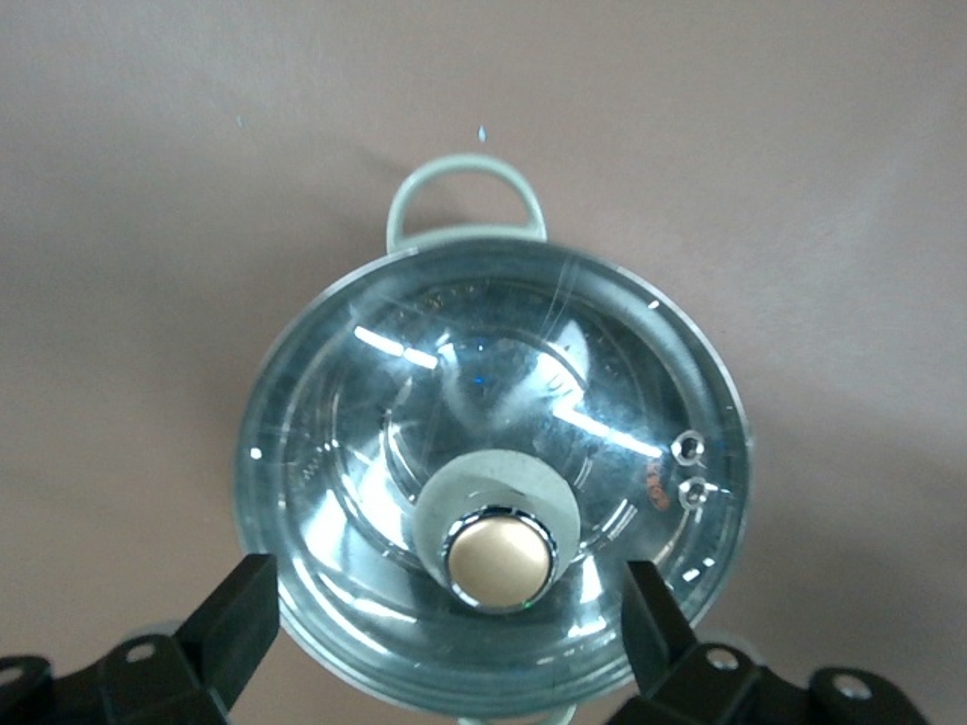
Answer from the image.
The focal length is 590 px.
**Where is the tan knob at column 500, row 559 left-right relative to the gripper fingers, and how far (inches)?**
0.6 right

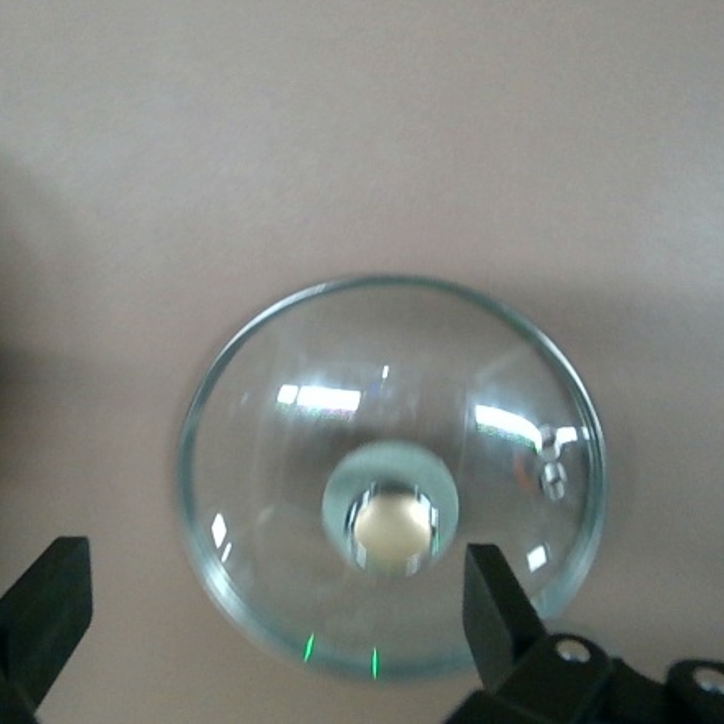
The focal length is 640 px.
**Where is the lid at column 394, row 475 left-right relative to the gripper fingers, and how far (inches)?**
1.9 right

